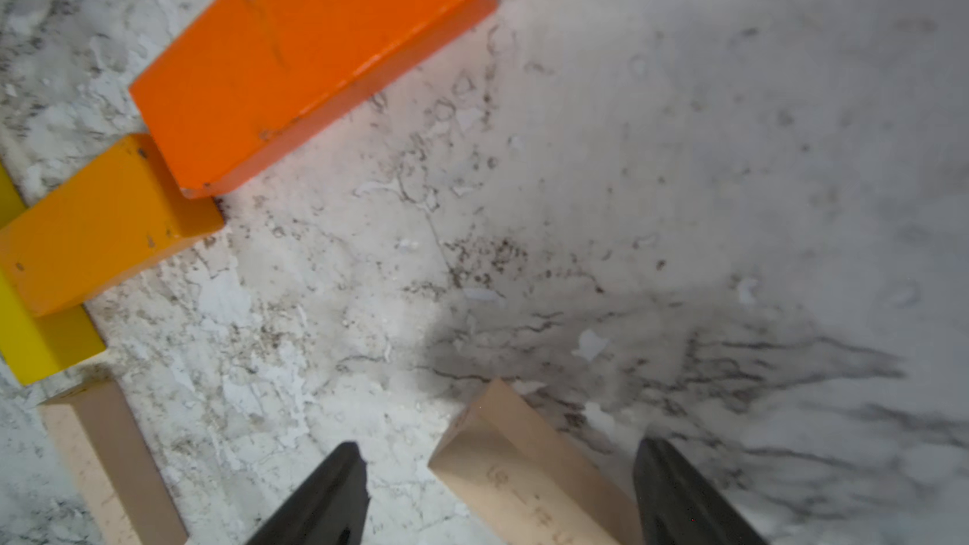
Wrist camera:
Input: How much further along its pointing direction must the tool tip go to reach the level of the plain-wood block @ (86, 416), in cm? Roughly is fine.
Output: 4 cm
Input: To point the jaws dead-on at the orange block @ (116, 218), how much should they move horizontally and vertically in the gripper's frame, in cm? Roughly is fine.
Output: 11 cm left, 5 cm up
Input: Would you say the plain-wood block @ (86, 416) is left or right of the gripper?
Output: Left
Input: Give me the range from the camera to the orange block @ (116, 218). Measure in cm. Roughly is fine.
Output: 11 cm
